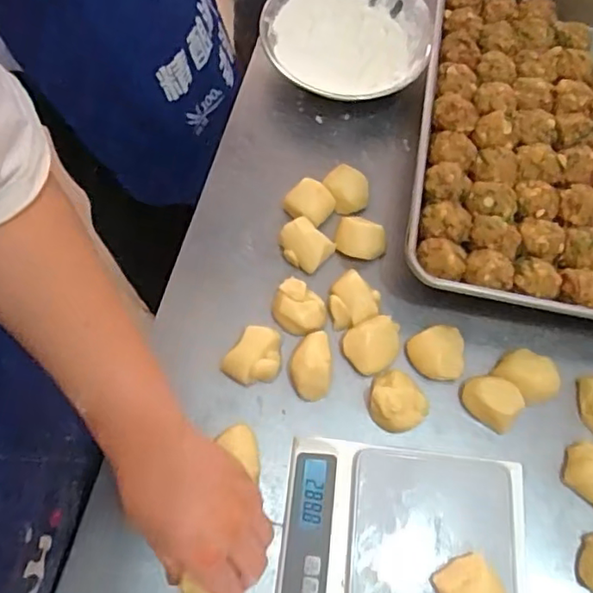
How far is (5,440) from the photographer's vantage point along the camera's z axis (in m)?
0.385

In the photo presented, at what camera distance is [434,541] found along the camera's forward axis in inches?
18.37

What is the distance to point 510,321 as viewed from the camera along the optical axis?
1.813 feet

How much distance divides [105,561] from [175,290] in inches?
9.05

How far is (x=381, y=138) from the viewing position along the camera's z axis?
2.056 ft

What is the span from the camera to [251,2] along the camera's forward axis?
1291 millimetres

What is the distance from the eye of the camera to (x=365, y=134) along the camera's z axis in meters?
0.632

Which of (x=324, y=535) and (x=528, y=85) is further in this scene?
(x=528, y=85)

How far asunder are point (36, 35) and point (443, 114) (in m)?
0.418

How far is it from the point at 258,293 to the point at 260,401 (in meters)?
0.098

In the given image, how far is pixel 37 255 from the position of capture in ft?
1.157

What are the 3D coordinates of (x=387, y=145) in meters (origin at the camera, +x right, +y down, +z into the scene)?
(0.100, -0.167, 0.623)

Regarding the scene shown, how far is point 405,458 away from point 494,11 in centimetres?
49.5

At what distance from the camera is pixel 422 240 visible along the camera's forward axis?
52.6 cm

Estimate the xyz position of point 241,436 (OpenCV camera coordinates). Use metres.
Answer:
(-0.046, 0.118, 0.508)

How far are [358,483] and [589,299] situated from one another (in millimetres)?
258

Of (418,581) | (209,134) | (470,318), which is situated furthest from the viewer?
(209,134)

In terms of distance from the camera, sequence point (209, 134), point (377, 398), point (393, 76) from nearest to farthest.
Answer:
point (377, 398), point (393, 76), point (209, 134)

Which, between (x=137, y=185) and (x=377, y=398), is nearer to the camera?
(x=377, y=398)

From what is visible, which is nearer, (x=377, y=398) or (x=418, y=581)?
(x=418, y=581)

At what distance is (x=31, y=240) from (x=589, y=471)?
463 mm

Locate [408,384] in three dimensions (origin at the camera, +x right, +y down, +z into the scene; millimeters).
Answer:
(98, 76, 514)

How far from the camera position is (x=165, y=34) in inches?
23.92
